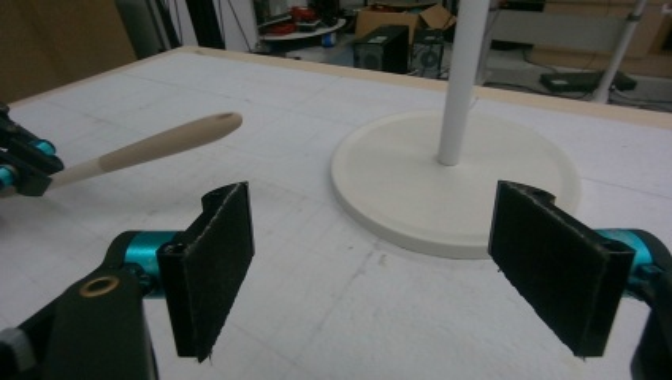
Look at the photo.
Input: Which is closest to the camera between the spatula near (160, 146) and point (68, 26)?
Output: the spatula near (160, 146)
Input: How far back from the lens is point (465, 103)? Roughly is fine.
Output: 27 centimeters
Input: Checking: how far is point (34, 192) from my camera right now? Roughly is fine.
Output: 26 centimeters
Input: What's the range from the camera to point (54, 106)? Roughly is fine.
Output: 51 centimeters
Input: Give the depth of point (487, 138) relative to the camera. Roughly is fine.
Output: 33 centimeters
